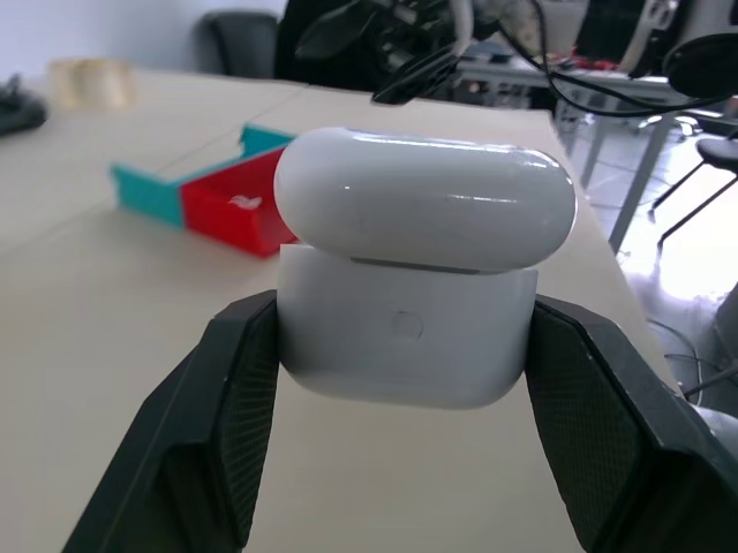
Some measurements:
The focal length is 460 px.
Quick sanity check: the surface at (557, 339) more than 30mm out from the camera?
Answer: Yes
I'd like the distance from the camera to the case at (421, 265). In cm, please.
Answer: 8.4cm or so.
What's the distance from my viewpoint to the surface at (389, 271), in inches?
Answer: 3.3in from the camera.
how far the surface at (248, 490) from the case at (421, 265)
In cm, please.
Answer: I get 4.8cm.
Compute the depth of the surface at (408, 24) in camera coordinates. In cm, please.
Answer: 34.0cm, roughly.
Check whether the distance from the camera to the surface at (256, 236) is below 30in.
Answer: Yes
